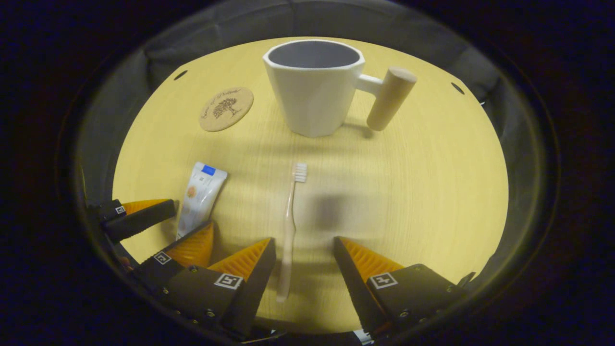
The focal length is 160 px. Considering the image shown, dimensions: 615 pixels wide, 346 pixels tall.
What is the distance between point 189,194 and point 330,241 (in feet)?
0.468

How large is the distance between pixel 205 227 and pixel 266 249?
6.2cm

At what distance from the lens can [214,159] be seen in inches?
5.30

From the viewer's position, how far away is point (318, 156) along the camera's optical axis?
0.443 ft

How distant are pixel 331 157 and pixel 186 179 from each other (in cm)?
15.6

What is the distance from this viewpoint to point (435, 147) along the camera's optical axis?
137 mm

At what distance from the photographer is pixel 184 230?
11.0 cm

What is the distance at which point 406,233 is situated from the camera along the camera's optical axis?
0.386ft

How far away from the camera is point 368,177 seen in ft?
0.429

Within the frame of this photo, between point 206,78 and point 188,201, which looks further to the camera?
point 206,78

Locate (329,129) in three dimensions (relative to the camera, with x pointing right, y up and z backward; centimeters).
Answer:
(1.9, 4.7, -12.9)

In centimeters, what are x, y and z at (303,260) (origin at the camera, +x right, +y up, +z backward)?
(-0.4, -8.3, -11.7)

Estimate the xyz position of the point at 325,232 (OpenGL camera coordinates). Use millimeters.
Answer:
(15, -54, -121)

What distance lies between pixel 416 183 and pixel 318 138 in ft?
0.365

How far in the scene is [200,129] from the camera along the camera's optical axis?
0.464 feet

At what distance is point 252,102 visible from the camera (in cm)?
14.5

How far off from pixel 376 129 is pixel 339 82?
0.220ft

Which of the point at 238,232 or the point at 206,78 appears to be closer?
the point at 238,232

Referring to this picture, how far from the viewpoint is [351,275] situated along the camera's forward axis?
7.9cm

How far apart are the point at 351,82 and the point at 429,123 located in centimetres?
15.1
